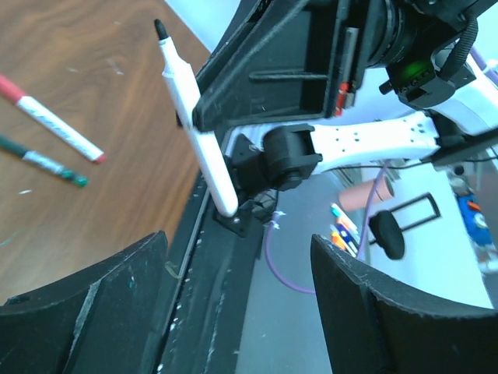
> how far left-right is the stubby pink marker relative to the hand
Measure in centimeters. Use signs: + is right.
-21.3
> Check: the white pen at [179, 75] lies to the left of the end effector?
Yes.
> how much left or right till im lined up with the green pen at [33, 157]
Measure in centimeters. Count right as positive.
-20.2
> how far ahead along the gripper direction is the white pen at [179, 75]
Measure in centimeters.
4.0
